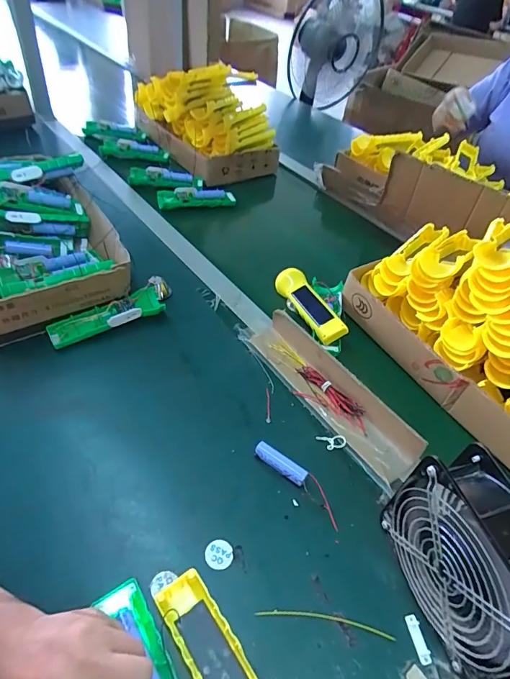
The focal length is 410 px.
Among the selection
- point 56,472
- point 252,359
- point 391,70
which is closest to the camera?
point 56,472

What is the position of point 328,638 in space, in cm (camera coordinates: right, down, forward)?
(6.6, 27.2, 37.5)

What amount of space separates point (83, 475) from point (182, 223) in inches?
33.49

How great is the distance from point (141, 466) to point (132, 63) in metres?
2.056

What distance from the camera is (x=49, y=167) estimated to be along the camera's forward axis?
2.592 feet

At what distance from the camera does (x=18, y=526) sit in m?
0.421

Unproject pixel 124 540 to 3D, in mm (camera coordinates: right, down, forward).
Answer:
(-132, 204, 418)

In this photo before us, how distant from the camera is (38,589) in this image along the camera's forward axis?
1.245ft

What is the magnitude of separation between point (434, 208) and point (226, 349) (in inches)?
20.42

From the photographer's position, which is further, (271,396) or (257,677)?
(271,396)

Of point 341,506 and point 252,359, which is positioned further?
point 252,359

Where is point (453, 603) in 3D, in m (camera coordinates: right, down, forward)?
(0.166, 0.220, 0.345)

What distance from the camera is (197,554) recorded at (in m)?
0.416

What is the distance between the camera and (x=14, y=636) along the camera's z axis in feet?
0.966

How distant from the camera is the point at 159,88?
3.379ft

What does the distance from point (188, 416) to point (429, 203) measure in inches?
24.98

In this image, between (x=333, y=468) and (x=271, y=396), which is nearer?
(x=333, y=468)

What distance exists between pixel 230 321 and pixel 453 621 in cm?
45.9

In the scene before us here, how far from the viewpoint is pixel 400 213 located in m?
0.885

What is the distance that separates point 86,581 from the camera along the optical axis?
0.391 metres

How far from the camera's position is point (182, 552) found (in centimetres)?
41.6

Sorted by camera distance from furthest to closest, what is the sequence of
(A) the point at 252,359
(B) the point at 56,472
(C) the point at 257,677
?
(A) the point at 252,359, (B) the point at 56,472, (C) the point at 257,677

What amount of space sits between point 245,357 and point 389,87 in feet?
6.592
